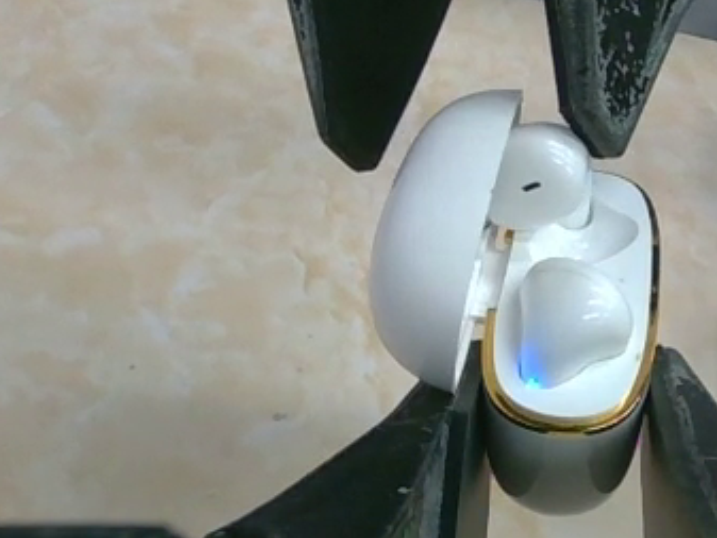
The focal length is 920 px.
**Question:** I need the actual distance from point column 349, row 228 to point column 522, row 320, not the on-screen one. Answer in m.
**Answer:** Measured point to point, point column 349, row 228 and point column 522, row 320 are 0.371 meters apart.

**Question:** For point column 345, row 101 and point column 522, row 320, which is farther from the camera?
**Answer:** Comparing point column 522, row 320 and point column 345, row 101, the more distant object is point column 345, row 101.

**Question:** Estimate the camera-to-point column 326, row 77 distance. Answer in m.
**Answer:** Looking through the camera, point column 326, row 77 is about 0.155 meters away.

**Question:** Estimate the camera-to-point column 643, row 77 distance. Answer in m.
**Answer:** From the viewpoint of this photo, point column 643, row 77 is 0.133 meters away.

